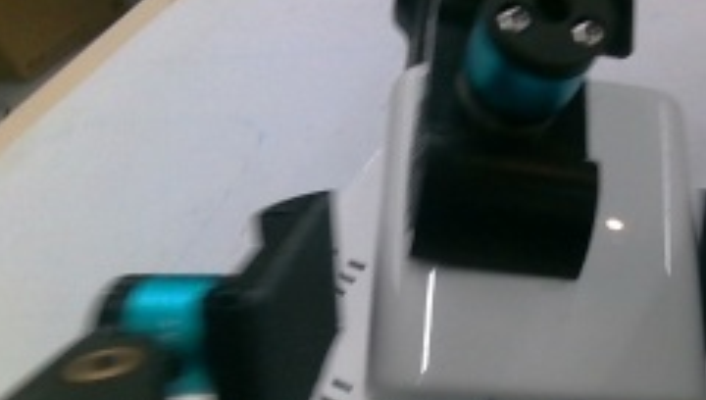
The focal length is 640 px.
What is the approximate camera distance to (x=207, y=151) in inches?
15.60

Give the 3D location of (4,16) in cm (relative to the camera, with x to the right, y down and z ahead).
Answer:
(-127.2, -67.8, 262.7)

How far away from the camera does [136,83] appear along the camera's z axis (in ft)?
1.65

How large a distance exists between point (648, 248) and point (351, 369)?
0.413 feet

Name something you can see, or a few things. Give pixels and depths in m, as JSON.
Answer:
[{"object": "glossy white plastic charger", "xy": [539, 322], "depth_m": 0.086}]

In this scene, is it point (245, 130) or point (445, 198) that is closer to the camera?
point (445, 198)

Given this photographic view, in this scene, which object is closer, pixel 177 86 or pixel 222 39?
pixel 177 86

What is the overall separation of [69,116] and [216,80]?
112mm

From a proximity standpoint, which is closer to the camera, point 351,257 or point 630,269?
point 630,269

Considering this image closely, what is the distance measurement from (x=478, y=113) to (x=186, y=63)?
0.44 metres

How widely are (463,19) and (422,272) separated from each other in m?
0.04

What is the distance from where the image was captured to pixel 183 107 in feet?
1.47

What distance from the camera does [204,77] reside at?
0.48 meters

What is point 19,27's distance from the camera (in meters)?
2.67

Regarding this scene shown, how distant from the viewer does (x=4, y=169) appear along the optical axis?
18.01 inches

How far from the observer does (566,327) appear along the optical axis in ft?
0.28

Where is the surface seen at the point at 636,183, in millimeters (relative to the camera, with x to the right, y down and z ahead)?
(44, -3, 95)

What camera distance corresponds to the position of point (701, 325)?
86 millimetres
